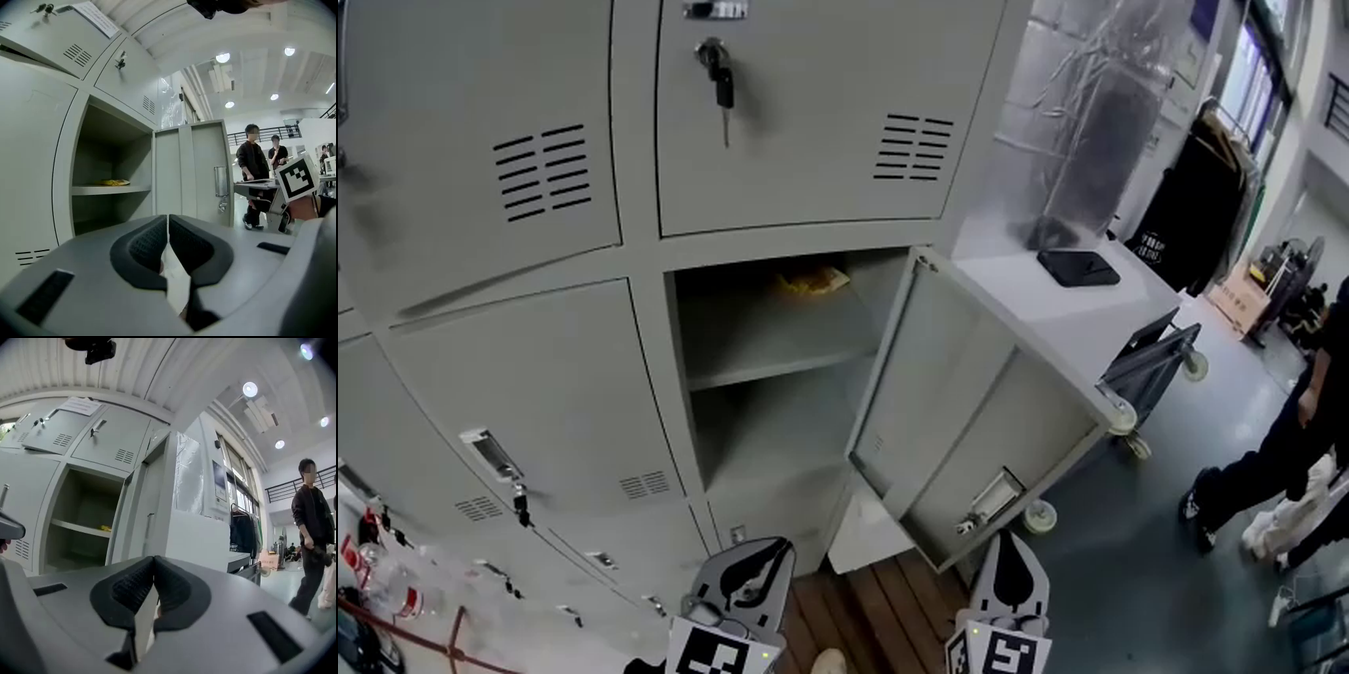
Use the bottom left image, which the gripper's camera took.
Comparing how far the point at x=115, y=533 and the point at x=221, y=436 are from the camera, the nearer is the point at x=115, y=533.
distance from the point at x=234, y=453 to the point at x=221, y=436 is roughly 93 centimetres
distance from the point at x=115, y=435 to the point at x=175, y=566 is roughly 53 centimetres
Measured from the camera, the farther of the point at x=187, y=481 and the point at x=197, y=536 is the point at x=187, y=481.
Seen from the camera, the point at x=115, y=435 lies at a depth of 36 centimetres.
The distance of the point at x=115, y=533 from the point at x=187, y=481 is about 50 centimetres.
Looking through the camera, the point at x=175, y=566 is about 9 centimetres away.
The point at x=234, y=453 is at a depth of 368 centimetres.
